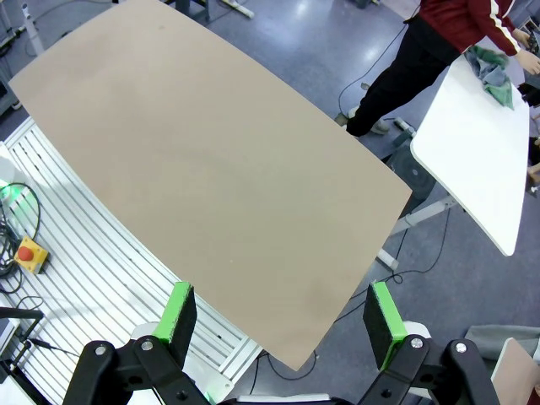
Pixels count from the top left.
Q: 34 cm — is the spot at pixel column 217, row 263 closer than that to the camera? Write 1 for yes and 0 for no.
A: 0
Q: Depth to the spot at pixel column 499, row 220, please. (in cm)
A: Approximately 91.6 cm.
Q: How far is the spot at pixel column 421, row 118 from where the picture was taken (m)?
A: It's roughly 2.219 m from the lens.
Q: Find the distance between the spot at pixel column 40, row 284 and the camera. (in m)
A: Looks like 0.654 m.
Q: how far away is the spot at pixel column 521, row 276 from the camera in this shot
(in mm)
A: 1995 mm.
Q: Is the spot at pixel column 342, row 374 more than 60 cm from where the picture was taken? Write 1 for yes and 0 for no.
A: 1
